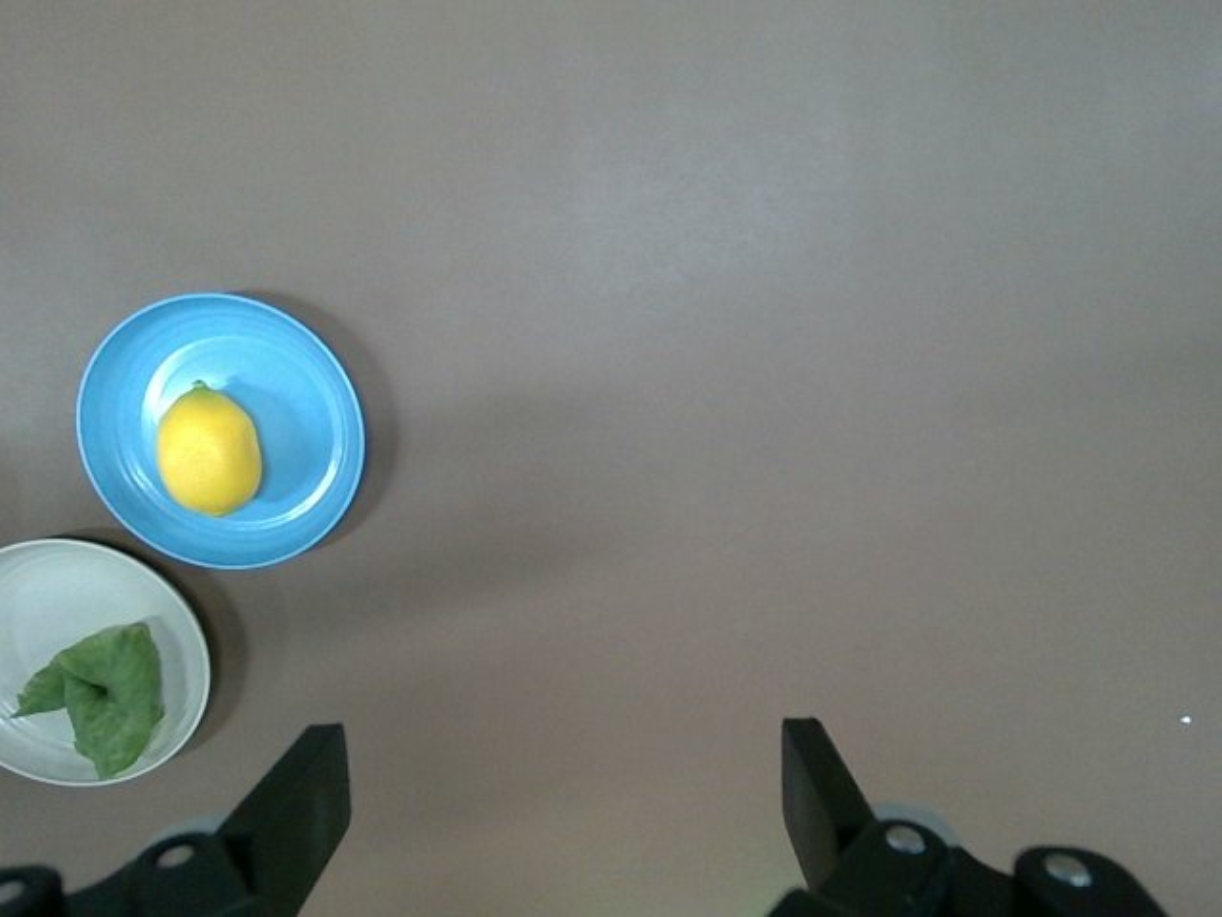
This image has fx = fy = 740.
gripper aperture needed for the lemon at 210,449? 3 inches.
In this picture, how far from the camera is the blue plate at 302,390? 21 inches.
